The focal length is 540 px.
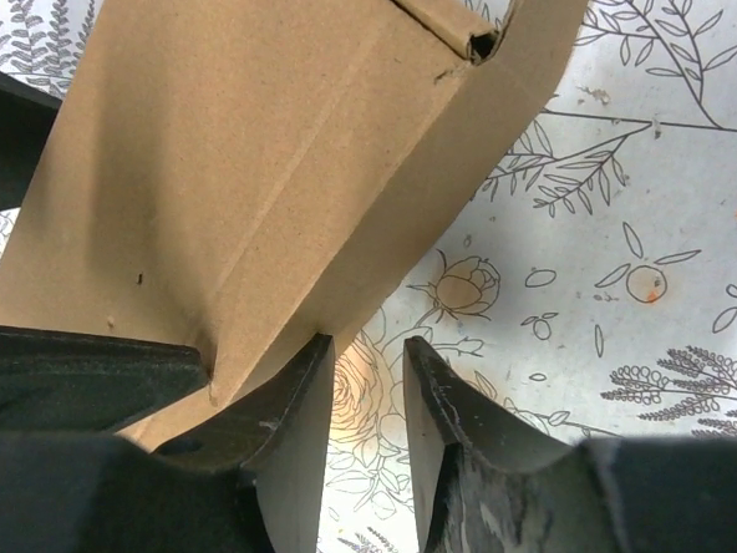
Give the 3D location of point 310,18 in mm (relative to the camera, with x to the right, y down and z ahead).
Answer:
(-12, -53, 110)

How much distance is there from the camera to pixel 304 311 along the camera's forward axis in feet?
0.409

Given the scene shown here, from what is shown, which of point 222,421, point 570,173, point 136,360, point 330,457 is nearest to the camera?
point 222,421

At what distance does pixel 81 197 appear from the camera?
0.149 meters

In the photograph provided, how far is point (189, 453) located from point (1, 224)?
241 mm

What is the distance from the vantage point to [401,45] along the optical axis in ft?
0.334

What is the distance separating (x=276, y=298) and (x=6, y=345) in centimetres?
5.3

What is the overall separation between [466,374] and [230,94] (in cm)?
9.8

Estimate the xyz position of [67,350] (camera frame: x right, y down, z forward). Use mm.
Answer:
(-61, 15, 108)

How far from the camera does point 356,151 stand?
10.9 centimetres

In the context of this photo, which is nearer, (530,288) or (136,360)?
(136,360)

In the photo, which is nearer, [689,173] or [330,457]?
[689,173]

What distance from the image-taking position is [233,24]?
119 mm

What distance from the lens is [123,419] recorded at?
126 millimetres

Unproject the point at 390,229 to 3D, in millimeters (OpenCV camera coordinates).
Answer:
(5, -11, 125)

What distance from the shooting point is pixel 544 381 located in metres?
0.147

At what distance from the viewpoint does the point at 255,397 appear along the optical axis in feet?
0.323

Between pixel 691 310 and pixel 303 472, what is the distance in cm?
10.0

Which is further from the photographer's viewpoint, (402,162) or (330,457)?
(330,457)

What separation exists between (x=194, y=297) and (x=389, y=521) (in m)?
0.099

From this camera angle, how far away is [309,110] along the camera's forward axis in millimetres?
113

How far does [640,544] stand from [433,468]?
5.5cm

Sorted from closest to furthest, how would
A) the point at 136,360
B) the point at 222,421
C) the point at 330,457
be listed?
the point at 222,421, the point at 136,360, the point at 330,457
